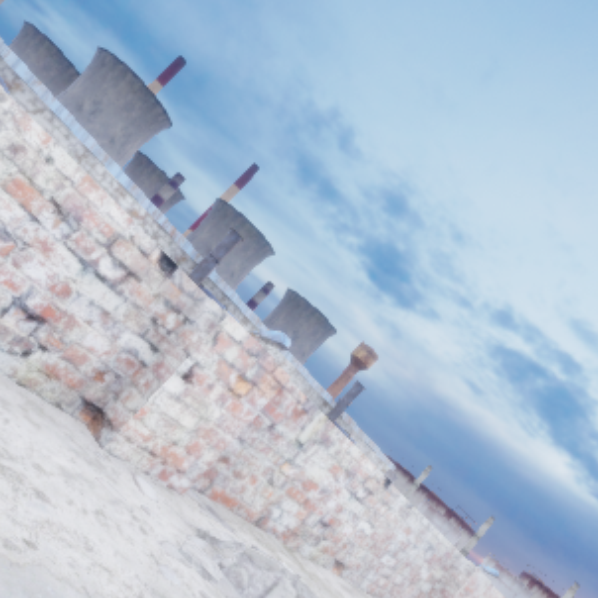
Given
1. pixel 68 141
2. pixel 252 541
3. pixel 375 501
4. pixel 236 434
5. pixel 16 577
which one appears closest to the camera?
pixel 16 577

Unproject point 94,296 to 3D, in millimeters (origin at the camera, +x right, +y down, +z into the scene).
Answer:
(-842, -3, 2585)

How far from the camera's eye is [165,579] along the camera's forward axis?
6.43ft

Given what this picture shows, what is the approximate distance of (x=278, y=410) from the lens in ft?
11.7

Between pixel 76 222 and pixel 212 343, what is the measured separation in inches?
30.7

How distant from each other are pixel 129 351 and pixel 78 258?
52cm

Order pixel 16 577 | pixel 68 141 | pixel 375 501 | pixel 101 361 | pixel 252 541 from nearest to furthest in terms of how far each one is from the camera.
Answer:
pixel 16 577 → pixel 101 361 → pixel 252 541 → pixel 375 501 → pixel 68 141

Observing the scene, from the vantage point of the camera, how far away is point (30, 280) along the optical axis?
240 centimetres

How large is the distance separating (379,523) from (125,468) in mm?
2730

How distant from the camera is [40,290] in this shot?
243 centimetres

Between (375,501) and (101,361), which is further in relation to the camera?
(375,501)

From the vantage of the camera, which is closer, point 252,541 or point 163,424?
point 163,424

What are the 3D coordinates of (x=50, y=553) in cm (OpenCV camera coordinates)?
(-61, 63, 152)

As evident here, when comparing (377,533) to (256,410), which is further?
(377,533)

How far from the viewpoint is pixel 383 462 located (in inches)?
1679

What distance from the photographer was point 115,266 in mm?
2590

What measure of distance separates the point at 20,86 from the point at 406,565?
19661 millimetres

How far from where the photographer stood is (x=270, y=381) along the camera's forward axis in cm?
314

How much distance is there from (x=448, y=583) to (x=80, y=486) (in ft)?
16.2

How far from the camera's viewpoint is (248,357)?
2.98 metres

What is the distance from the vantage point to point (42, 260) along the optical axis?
2.39 metres

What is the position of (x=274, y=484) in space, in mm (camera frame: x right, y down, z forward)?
(-156, 1148, 3835)

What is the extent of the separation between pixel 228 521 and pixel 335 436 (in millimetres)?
928
